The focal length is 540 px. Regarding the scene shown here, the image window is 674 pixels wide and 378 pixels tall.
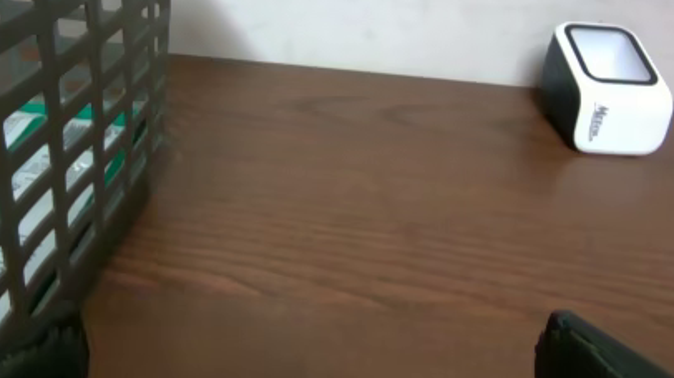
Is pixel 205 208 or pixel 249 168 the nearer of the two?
pixel 205 208

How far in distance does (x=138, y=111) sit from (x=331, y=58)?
0.325 metres

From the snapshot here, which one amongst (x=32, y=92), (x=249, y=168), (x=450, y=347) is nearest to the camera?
(x=32, y=92)

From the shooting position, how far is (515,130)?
52.9 cm

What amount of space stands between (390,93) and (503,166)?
156 mm

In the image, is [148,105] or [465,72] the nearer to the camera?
[148,105]

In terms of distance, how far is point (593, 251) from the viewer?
1.283 ft

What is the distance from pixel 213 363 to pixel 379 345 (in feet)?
0.296

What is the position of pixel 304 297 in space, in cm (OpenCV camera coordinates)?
(-2.0, 6.5, 32.9)

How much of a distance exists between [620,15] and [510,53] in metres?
0.117

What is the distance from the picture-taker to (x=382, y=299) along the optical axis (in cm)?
33.4

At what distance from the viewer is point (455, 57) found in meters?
0.601

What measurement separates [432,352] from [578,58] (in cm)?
33.3

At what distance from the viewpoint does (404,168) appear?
455 mm

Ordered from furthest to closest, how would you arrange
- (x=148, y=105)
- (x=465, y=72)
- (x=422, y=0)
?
(x=465, y=72) → (x=422, y=0) → (x=148, y=105)

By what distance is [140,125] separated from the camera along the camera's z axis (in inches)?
12.97

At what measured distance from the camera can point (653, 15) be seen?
568 mm

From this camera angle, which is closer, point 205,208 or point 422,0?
point 205,208

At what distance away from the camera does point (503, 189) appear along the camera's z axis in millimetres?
443

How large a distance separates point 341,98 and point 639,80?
278 mm

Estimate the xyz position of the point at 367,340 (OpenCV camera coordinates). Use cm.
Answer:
(1.7, 8.4, 30.8)

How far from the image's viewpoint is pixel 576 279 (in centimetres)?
36.5

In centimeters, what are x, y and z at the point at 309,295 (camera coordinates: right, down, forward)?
(-1.7, 6.4, 33.1)
